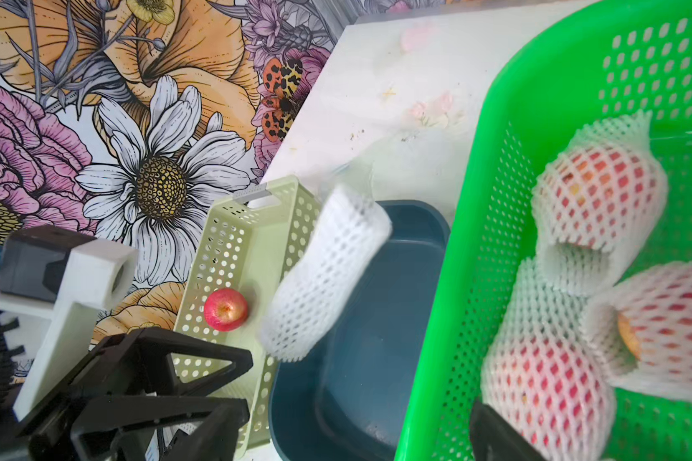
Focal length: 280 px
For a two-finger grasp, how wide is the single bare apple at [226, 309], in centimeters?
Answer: 6.2
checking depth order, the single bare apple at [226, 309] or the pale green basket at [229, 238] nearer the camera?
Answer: single bare apple
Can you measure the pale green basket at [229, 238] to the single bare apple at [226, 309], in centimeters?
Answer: 12.5
